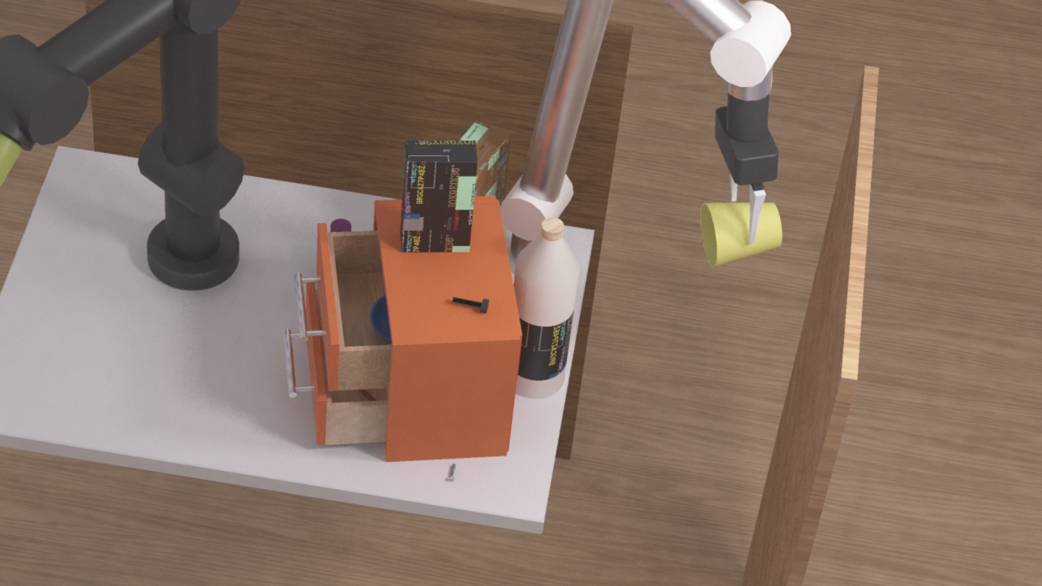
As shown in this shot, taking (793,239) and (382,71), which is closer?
(382,71)

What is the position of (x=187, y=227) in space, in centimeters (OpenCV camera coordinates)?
(-48.1, -9.4, 365.3)

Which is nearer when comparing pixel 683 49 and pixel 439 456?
pixel 439 456

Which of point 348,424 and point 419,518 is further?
point 419,518

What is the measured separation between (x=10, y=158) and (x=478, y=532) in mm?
1471

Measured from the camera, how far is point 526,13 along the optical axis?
152.44 inches

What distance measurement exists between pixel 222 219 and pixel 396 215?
0.377 meters

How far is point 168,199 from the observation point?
3632 millimetres

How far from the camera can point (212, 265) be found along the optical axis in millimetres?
3702

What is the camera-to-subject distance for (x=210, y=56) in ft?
11.255

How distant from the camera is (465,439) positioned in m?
3.508

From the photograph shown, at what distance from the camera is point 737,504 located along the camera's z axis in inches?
179.88

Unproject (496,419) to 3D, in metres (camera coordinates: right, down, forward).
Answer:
(-0.033, 0.173, 3.484)

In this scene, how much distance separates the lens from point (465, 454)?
11.588ft

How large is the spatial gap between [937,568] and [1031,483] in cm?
28.4

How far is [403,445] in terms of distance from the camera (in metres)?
3.501

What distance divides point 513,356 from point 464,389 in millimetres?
88
